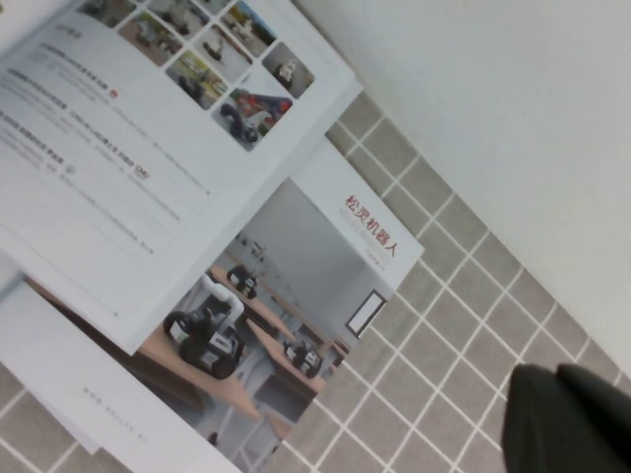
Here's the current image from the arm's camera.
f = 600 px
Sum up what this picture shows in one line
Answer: An angled view of overlapping printed brochures on a grey tiled surface beside a plain pale area.
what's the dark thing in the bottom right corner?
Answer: A blurry black shape, probably part of the gripper
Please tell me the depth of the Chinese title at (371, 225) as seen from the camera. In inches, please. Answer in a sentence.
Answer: I'd say 20.5 inches.
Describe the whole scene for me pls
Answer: Printed brochures or booklets with Chinese text and photos overlap on a grey tiled surface with light grout lines. A plain pale surface fills the upper right. A dark, blurry shape sits in the bottom right corner.
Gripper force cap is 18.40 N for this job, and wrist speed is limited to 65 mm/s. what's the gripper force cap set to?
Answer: 18.40 N
